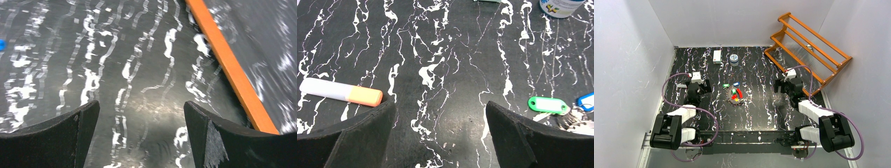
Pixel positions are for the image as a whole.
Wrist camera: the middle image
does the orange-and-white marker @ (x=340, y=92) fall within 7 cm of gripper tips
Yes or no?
No.
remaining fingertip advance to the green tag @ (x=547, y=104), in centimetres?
3.4 cm.
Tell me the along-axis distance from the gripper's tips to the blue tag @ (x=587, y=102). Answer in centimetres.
4.2 cm.
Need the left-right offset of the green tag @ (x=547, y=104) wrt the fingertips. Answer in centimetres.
Right 15.2 cm.
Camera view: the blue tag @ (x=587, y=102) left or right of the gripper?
Right.
